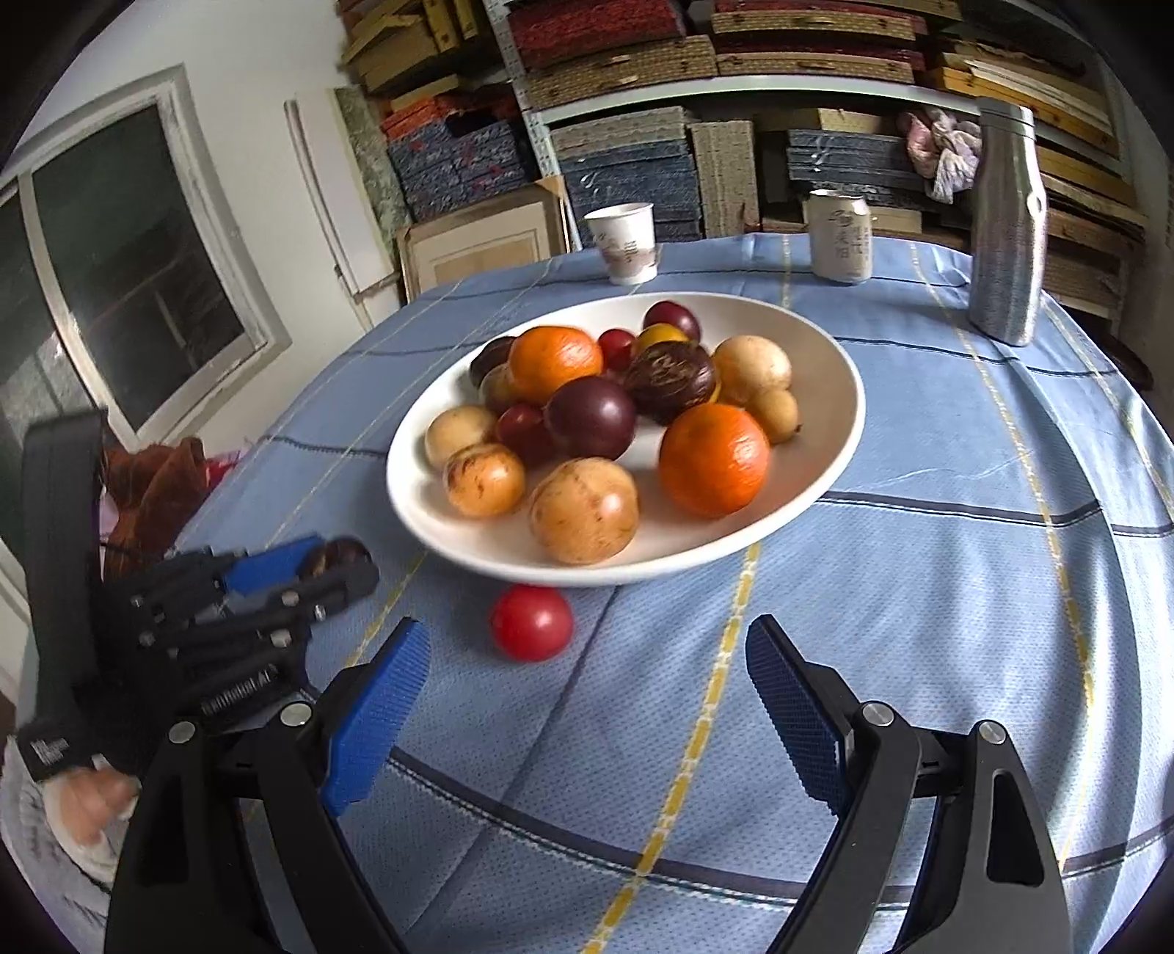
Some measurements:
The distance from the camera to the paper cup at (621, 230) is 40.1 cm.
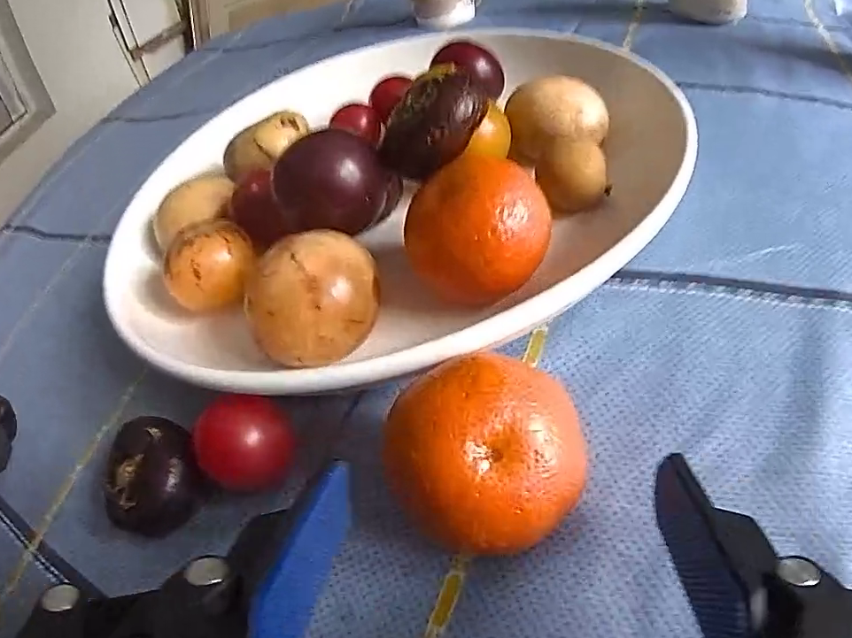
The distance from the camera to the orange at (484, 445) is 11.0 cm.
